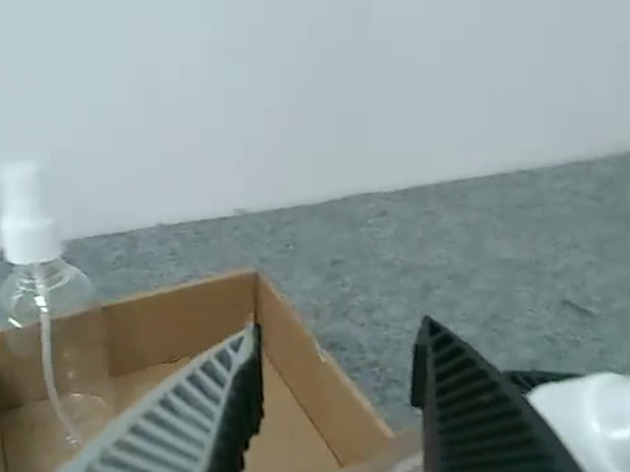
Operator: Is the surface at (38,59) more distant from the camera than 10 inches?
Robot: yes
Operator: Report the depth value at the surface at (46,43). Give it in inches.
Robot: 16.5 inches
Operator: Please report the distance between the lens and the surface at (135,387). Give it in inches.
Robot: 13.9 inches
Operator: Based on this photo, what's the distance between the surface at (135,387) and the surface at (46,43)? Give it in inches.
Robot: 9.6 inches
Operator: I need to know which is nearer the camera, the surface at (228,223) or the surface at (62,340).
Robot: the surface at (62,340)
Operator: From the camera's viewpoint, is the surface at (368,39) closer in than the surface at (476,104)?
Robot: yes
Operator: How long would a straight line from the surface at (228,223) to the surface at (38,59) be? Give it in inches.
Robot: 7.6 inches
